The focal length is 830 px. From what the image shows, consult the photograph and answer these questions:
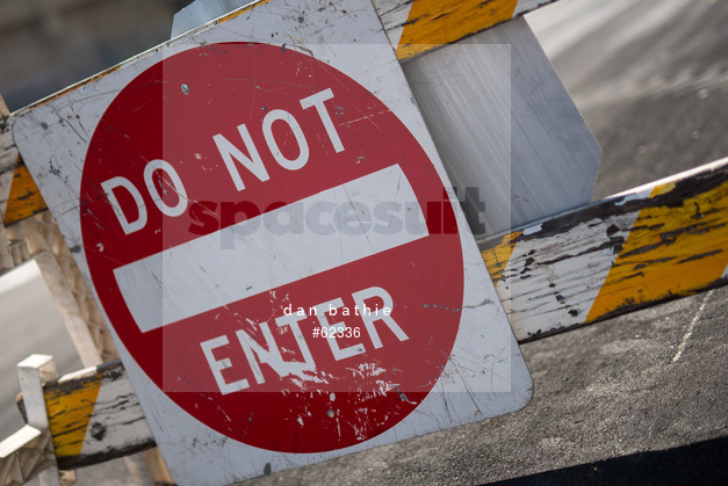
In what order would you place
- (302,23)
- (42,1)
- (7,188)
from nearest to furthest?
(302,23) → (7,188) → (42,1)

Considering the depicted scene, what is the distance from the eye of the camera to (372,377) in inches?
85.3

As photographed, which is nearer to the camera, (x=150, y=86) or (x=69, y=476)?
(x=150, y=86)

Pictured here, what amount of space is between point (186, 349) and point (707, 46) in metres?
6.73

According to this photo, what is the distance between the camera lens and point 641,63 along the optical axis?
835cm

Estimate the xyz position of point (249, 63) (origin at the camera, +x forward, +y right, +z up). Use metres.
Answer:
(2.08, -0.29, 0.45)

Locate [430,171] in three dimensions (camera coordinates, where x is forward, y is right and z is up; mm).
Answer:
(2025, 160, 175)

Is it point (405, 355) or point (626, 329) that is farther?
point (626, 329)

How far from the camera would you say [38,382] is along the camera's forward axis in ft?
8.23

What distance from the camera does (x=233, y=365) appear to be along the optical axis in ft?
7.41

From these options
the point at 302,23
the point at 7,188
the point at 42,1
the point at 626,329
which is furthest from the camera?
the point at 42,1

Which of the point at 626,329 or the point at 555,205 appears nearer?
the point at 555,205

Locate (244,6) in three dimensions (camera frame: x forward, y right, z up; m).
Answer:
(2.12, -0.31, 0.61)

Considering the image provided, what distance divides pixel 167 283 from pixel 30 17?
101 ft

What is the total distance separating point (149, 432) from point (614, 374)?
1425 mm

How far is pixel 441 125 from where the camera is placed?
6.89 ft

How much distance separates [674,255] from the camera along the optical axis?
6.57 feet

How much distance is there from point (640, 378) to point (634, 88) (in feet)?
17.5

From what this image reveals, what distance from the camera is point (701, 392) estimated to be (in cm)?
229

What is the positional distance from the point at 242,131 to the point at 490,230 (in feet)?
2.26

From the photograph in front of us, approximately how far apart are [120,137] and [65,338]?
391 centimetres

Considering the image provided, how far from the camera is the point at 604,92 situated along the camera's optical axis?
7.68 metres

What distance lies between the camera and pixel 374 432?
220 centimetres
